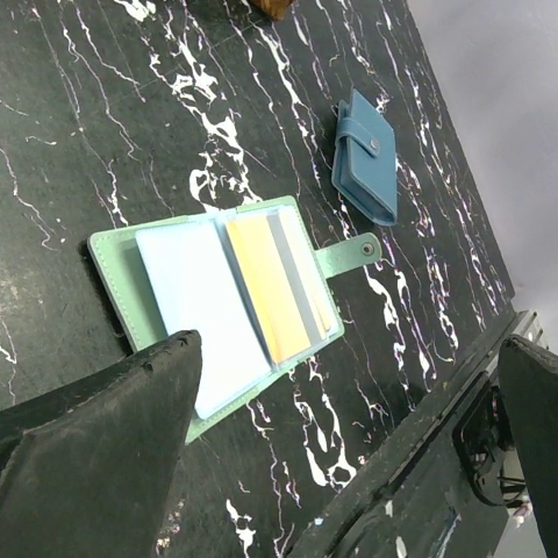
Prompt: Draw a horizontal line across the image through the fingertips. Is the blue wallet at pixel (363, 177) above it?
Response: Yes.

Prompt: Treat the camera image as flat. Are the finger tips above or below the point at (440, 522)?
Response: Above.

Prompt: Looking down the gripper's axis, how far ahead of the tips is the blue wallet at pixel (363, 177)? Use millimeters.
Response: 247mm.

